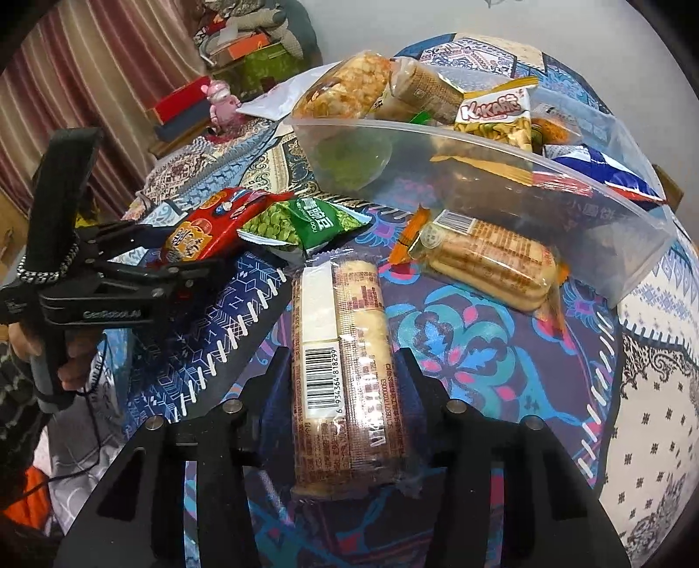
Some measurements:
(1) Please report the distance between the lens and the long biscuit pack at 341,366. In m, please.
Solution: 0.101 metres or so.
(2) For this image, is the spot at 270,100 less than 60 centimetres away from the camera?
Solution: No.
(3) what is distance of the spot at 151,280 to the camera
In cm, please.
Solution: Around 11.9 centimetres.
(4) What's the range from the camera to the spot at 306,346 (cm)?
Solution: The spot at 306,346 sits about 10.7 centimetres away.
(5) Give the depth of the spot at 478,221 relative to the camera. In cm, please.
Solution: The spot at 478,221 sits about 13.5 centimetres away.
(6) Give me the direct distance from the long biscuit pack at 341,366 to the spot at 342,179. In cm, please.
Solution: I'd say 14.2 centimetres.
